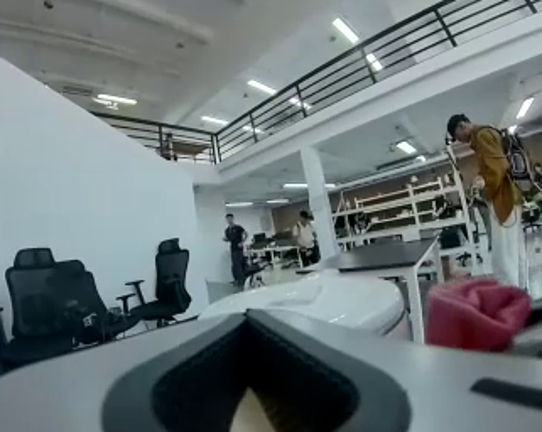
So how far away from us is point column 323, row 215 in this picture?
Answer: 4265 mm or so.
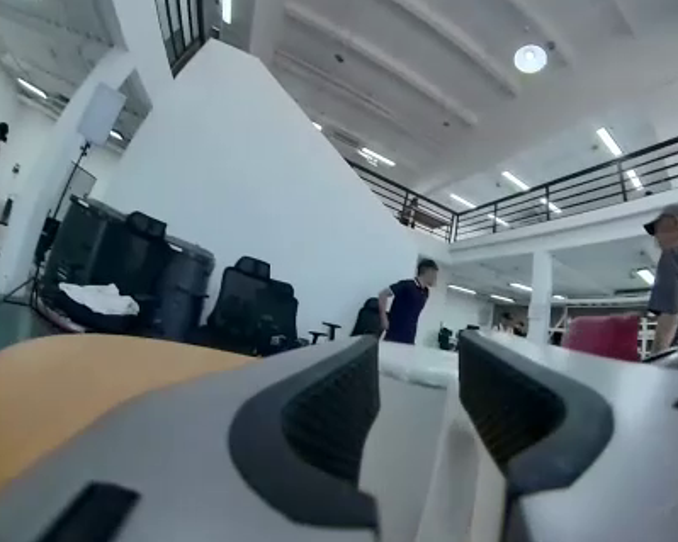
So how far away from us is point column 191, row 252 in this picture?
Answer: 2176 mm or so.
